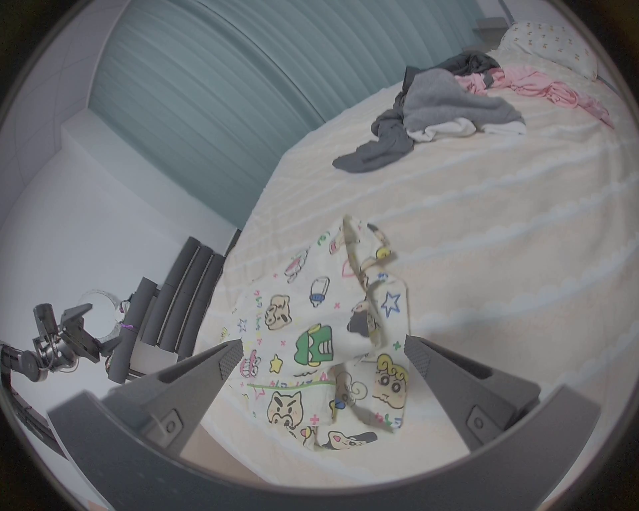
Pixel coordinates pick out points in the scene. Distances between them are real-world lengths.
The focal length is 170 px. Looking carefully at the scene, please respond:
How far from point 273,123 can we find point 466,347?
1.673m

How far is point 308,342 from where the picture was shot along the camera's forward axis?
156mm

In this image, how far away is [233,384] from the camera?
21.6 centimetres

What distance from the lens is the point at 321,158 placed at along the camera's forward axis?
55.3 cm

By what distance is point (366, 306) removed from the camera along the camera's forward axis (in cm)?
15.9

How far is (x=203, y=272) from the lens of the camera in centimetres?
167.3

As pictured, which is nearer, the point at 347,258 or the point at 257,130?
the point at 347,258

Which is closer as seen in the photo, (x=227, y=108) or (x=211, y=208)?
(x=227, y=108)

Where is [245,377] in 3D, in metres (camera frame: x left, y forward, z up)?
(0.098, 0.189, -0.162)

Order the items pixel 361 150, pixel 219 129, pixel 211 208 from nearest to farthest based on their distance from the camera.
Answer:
pixel 361 150 → pixel 219 129 → pixel 211 208

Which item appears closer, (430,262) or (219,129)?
(430,262)

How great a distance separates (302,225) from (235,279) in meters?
0.255

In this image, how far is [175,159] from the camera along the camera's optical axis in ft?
4.400

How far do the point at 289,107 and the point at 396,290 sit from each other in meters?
1.529

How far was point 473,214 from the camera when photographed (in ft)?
0.509

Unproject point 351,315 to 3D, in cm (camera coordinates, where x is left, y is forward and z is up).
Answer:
(-3.0, 15.7, -5.6)

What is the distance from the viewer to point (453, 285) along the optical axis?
0.139 meters

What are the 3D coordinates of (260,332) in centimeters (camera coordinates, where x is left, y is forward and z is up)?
(7.8, 21.1, -10.2)

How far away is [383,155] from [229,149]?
1667 millimetres

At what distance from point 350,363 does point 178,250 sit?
217.8cm

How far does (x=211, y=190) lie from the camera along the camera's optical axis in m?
1.712

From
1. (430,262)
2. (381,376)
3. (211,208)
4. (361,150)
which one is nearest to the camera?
(381,376)

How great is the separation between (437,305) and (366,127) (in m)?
0.574
